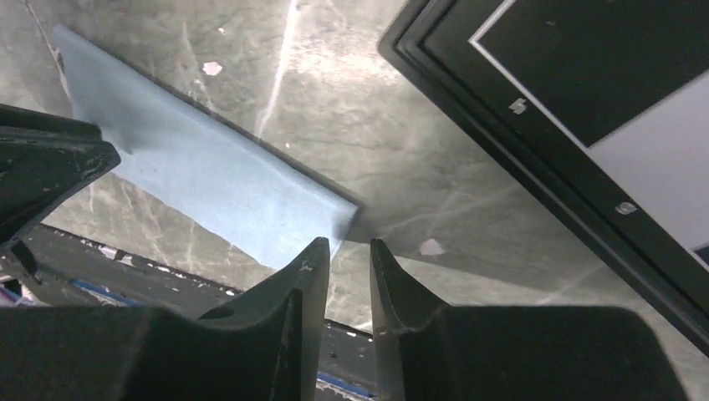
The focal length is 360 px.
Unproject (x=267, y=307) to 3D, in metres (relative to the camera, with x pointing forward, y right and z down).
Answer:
(0.077, -0.020, 0.023)

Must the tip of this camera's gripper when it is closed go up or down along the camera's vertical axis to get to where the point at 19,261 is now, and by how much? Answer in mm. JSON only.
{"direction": "down", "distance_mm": 33}

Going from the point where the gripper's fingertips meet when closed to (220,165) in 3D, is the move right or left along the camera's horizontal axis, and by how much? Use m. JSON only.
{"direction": "left", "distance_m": 0.055}

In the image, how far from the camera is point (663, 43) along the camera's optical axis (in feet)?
0.216

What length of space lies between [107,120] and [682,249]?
0.217m

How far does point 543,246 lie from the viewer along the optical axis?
0.410ft

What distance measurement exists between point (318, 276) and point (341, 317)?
0.273ft

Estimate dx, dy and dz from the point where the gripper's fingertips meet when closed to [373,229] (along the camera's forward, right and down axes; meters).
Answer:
(0.000, 0.011, -0.006)

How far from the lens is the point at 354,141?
128mm

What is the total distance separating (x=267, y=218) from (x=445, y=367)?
0.141 m

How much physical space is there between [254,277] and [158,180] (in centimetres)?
7.2

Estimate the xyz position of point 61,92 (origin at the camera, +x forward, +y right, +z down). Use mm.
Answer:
(169, -141, -50)

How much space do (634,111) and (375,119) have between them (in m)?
0.069

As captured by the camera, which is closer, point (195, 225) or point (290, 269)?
point (290, 269)

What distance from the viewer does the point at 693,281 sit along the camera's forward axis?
0.290ft

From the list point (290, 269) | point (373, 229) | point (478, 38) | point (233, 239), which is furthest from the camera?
point (233, 239)

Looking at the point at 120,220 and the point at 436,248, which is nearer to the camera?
the point at 436,248

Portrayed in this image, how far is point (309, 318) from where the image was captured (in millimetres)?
103

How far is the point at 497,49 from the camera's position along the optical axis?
0.076 m

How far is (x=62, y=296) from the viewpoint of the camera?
1.083ft

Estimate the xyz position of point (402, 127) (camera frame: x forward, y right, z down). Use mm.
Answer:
(118, 13, -23)

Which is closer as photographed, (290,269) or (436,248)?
(290,269)

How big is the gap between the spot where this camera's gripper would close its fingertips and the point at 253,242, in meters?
0.058

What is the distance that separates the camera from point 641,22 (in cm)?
6.5

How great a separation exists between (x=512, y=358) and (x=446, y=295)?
0.132m

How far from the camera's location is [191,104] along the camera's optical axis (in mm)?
144

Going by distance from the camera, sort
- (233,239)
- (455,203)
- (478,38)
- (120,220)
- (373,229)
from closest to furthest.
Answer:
1. (478,38)
2. (455,203)
3. (373,229)
4. (233,239)
5. (120,220)
